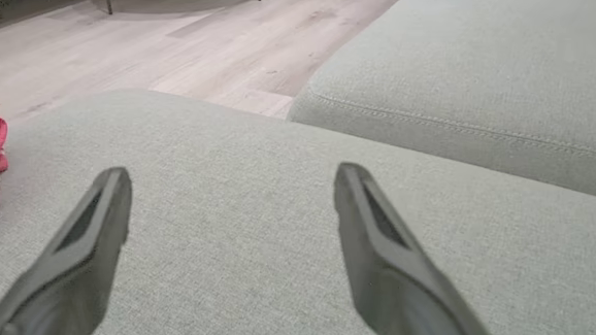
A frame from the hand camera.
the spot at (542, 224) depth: 39 cm
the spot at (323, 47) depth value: 184 cm
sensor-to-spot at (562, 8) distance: 90 cm
